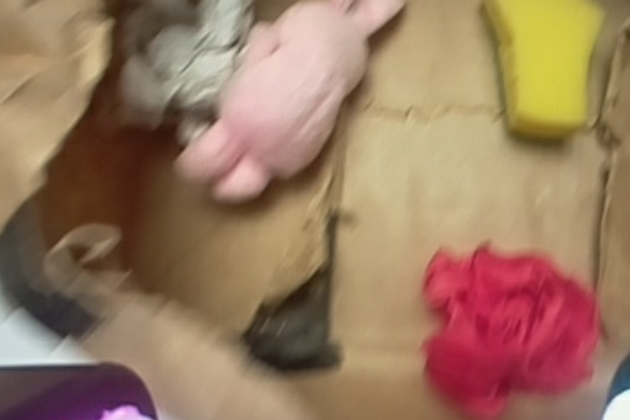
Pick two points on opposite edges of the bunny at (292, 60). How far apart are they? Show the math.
Real size ≈ 4.0 cm
Edges: (249, 36), (350, 93)
Size in the image = sqrt((350 - 249)^2 + (93 - 36)^2) = 116 px
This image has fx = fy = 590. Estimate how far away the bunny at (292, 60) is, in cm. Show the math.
Distance from the camera = focal length * real size / size in the image = 590 * 4.0 / 116 = 20.3 cm
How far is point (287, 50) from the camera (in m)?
0.199
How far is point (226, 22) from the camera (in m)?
0.200
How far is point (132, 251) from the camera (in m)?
0.226
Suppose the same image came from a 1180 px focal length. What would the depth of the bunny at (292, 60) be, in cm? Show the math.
Distance from the camera = focal length * real size / size in the image = 1180 * 4.0 / 116 = 40.7 cm
